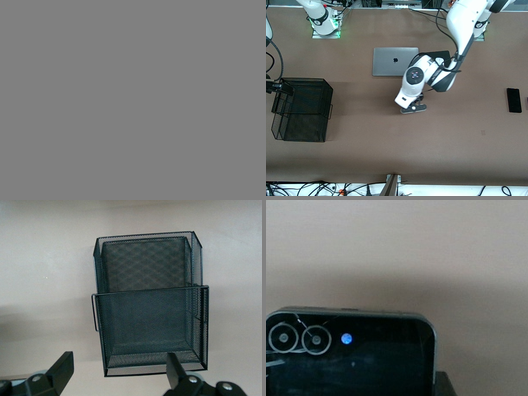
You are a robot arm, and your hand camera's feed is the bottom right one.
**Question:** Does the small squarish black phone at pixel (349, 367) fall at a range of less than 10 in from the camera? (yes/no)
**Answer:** yes

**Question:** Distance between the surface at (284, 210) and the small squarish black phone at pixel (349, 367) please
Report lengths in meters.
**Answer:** 0.129 m

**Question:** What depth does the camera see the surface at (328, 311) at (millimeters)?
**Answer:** 144 mm

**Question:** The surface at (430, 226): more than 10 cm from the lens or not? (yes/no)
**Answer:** yes

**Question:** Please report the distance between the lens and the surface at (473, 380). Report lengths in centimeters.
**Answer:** 26.1 cm

